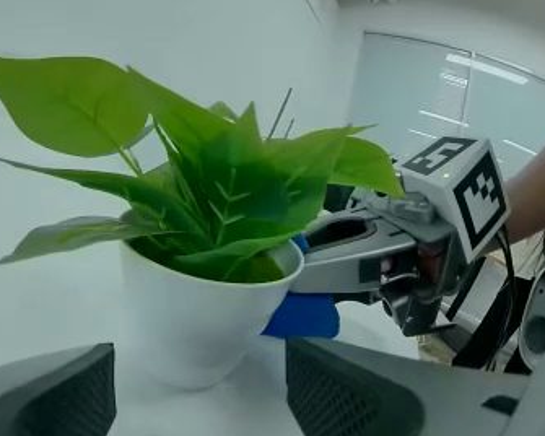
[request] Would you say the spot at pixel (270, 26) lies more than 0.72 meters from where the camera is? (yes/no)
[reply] Yes.
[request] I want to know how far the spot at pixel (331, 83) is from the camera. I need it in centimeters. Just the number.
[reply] 238.8
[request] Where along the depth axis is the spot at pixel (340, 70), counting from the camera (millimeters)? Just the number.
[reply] 2341
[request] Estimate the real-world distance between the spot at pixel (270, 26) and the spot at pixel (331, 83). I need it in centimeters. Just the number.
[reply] 126.6
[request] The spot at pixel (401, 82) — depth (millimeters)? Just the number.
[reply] 2197
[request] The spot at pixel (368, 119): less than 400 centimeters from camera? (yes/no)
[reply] Yes.
